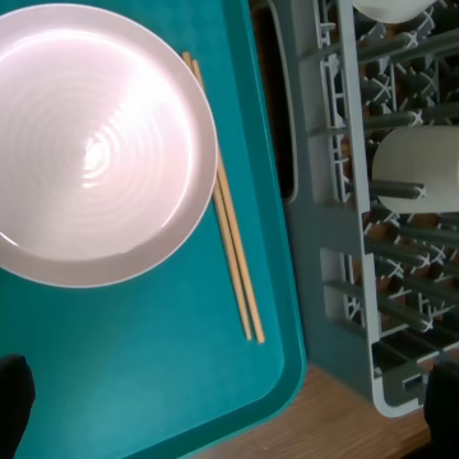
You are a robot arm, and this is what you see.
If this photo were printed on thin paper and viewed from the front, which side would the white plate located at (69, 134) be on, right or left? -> Left.
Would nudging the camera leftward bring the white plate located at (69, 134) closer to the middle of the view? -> Yes.
